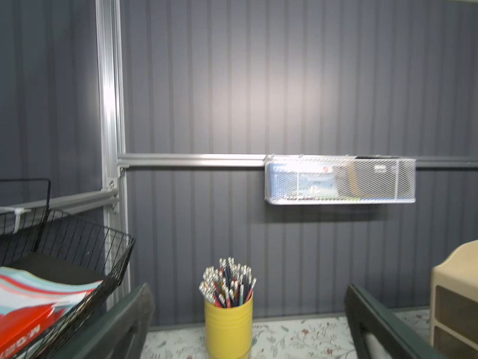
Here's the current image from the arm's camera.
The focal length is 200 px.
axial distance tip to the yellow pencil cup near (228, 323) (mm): 183
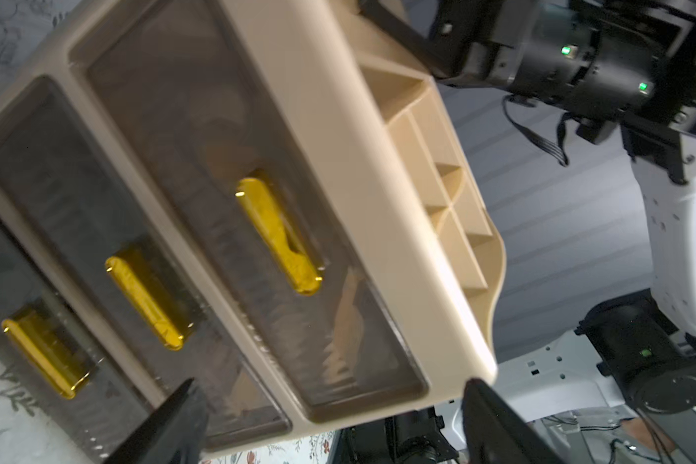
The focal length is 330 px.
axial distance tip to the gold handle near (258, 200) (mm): 49
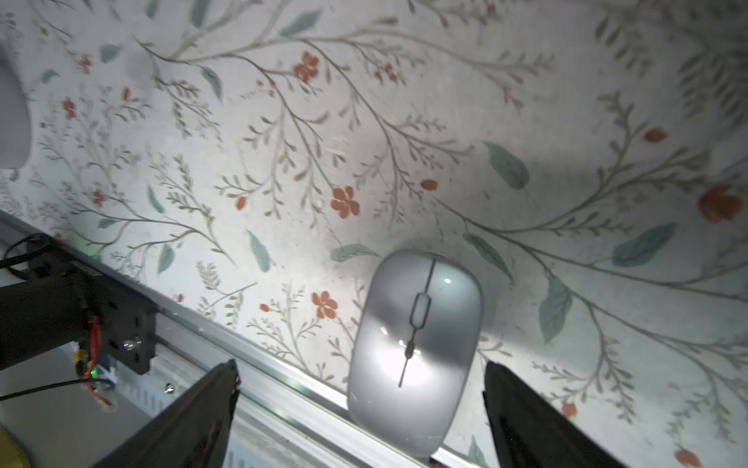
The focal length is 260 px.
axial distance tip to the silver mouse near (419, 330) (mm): 29
